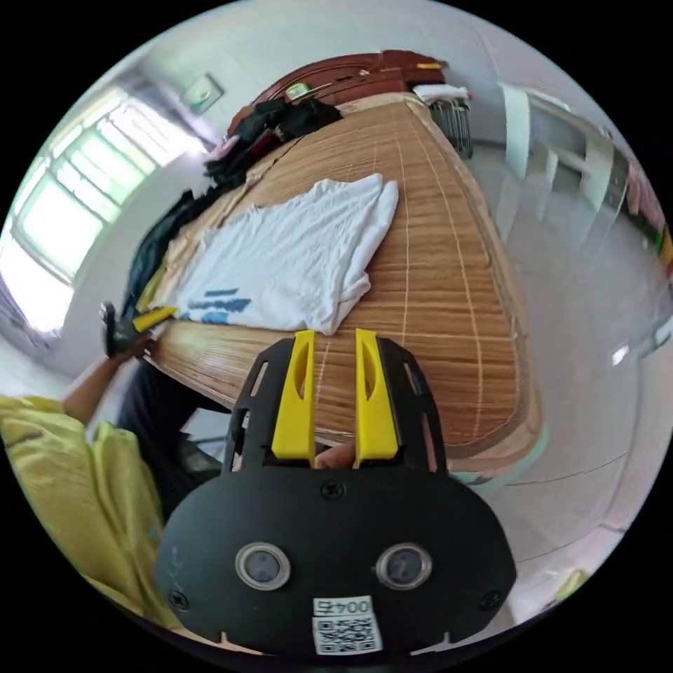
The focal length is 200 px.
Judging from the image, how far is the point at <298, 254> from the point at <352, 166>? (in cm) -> 52.3 centimetres
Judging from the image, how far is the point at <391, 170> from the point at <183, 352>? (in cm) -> 85.4 centimetres
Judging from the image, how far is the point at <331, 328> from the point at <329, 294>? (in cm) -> 7.0 centimetres
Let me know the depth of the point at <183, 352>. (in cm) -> 45.3 centimetres
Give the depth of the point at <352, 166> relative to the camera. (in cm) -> 59.6 centimetres
